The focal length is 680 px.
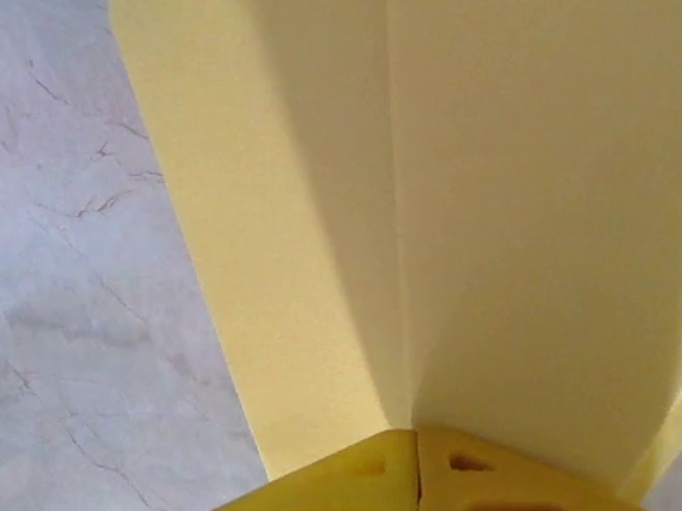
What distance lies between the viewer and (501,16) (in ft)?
0.207

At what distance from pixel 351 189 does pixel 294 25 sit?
2.1 centimetres

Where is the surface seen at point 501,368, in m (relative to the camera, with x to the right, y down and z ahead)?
(0.018, 0.013, 0.077)

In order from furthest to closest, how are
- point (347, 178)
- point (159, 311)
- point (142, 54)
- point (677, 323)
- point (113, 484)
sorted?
1. point (113, 484)
2. point (159, 311)
3. point (142, 54)
4. point (347, 178)
5. point (677, 323)

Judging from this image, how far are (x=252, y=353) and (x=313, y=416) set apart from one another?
0.57 inches

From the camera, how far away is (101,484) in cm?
17.6

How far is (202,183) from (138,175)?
0.019 metres

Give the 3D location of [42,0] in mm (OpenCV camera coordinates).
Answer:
(-52, -44, 121)

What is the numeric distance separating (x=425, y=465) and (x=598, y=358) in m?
0.024

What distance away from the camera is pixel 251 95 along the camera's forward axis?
0.298 ft

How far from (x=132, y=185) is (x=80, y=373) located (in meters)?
0.061

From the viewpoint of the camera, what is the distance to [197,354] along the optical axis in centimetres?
12.5

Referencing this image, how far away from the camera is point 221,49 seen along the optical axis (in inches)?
3.62

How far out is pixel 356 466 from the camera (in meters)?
0.082

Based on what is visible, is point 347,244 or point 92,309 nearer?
point 347,244

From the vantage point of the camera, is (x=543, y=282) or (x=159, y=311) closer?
(x=543, y=282)

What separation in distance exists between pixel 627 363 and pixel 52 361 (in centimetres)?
14.3

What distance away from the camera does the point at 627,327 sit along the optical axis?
0.065m

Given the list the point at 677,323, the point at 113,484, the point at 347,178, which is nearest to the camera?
the point at 677,323

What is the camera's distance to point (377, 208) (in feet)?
0.269

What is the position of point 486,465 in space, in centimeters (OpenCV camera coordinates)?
(1.7, 2.4, 7.9)

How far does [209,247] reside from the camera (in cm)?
11.0
